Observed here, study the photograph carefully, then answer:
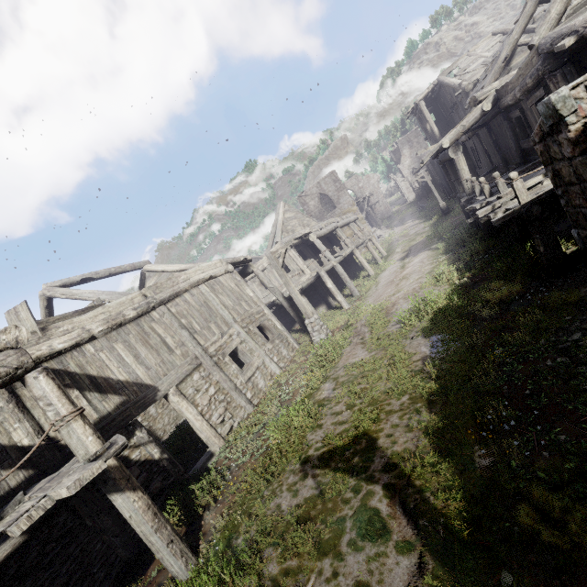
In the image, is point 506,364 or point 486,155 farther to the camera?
point 486,155

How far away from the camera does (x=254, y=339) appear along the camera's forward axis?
13031mm

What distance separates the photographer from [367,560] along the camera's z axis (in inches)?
136

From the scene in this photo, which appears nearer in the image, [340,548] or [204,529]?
[340,548]

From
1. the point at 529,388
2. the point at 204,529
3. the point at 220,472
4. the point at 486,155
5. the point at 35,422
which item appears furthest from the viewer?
the point at 486,155

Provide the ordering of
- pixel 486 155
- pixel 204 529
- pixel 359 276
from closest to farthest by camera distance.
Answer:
1. pixel 204 529
2. pixel 486 155
3. pixel 359 276

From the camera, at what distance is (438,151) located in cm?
1436

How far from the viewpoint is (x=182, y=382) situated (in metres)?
9.45

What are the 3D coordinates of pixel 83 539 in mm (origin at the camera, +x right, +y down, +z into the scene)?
(-4334, 5070, 6043)

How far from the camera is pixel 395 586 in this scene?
9.98 feet

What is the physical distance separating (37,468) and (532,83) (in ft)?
53.0

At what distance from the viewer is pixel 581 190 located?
4766 millimetres

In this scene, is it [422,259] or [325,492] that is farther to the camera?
[422,259]

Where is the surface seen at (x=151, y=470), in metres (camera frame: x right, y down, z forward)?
(-3.64, 4.55, 7.53)

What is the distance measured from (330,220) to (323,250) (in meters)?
4.94

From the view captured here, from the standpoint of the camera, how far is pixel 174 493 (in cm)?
745

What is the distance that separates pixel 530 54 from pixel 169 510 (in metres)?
15.2

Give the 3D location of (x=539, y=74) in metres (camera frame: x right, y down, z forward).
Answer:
(6.86, -6.09, 8.17)

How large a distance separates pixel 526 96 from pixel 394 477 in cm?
1232

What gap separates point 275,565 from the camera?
4.12m

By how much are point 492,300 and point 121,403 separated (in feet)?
33.4

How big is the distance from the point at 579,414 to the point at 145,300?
35.9 feet

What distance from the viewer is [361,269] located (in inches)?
1125
